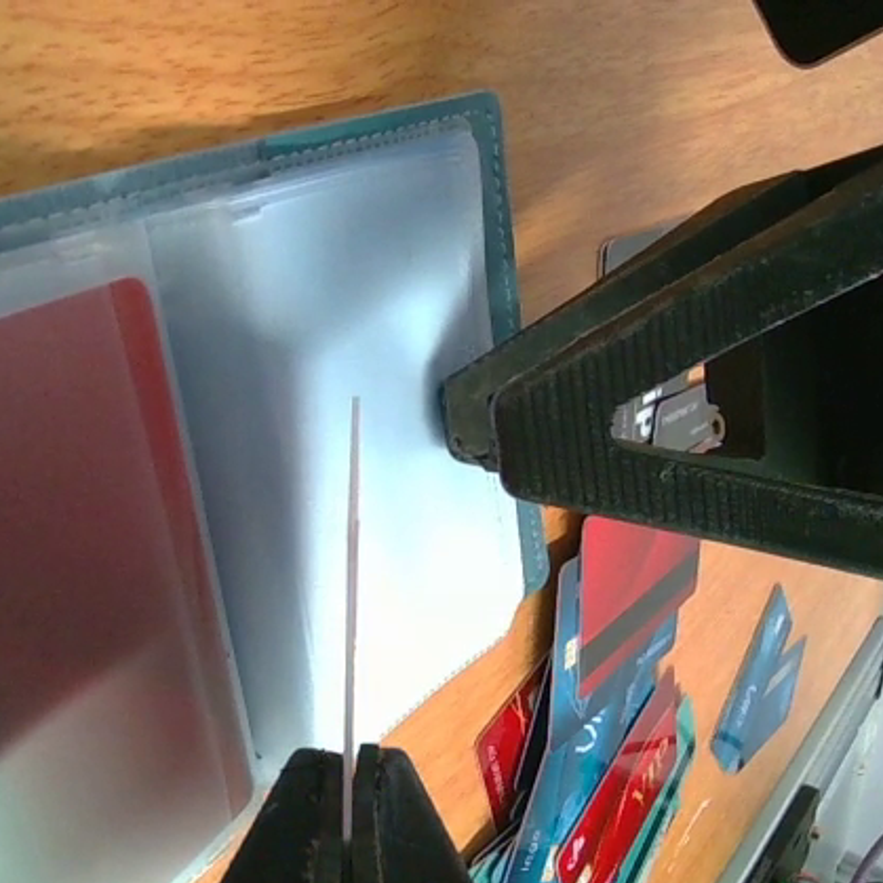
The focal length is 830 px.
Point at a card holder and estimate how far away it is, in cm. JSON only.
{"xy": [13, 452], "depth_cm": 9.0}
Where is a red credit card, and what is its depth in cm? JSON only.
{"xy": [593, 854], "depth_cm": 25.8}
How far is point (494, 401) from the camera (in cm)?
11.3
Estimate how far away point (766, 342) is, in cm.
14.8
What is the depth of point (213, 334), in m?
0.107
